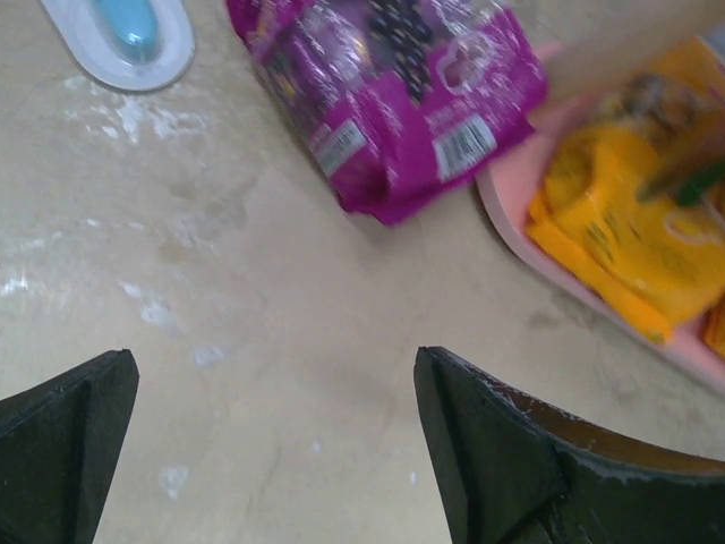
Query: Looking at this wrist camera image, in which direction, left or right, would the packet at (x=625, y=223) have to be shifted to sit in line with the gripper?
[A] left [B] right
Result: A
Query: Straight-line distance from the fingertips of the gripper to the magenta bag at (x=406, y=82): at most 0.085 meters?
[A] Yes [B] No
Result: B
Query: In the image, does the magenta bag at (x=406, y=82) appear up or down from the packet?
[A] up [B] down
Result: A
